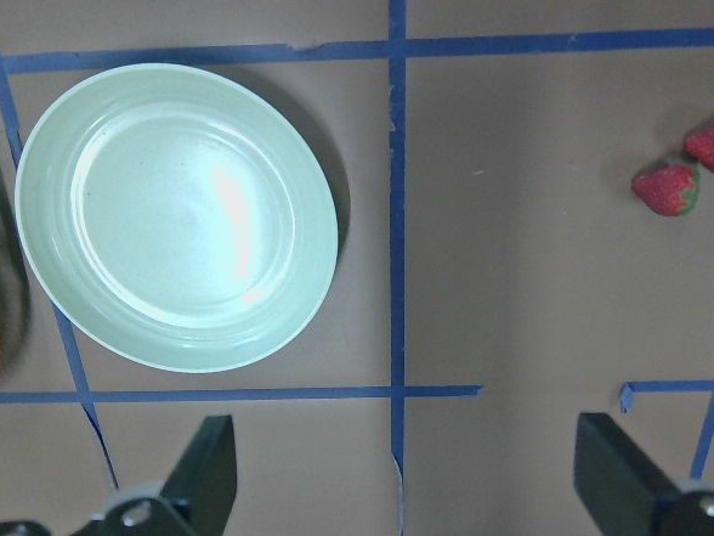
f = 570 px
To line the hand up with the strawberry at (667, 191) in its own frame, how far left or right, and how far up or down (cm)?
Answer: Right: 16.2 cm, up: 5.9 cm.
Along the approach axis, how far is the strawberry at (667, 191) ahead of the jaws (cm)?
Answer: About 19.3 cm.
